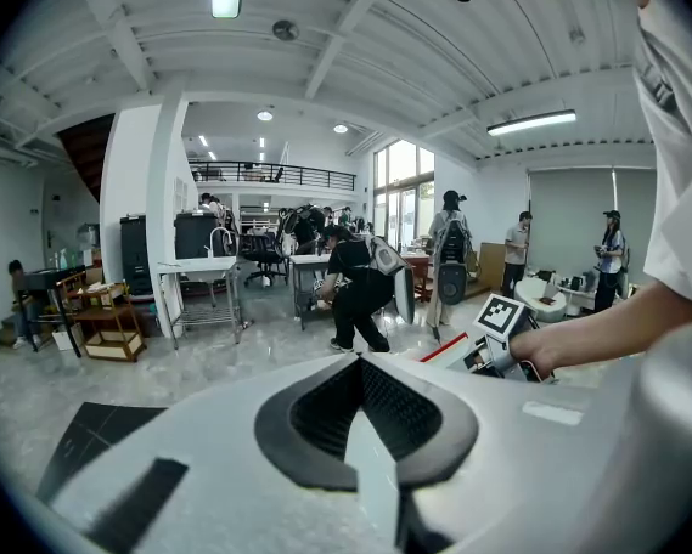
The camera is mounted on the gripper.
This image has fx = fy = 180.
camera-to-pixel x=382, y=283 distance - 1.40m
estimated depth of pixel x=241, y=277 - 2.72m
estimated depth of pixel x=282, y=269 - 3.16m
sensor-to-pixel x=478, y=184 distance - 3.30m
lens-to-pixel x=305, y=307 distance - 2.10m
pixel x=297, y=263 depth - 1.85m
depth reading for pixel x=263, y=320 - 2.12m
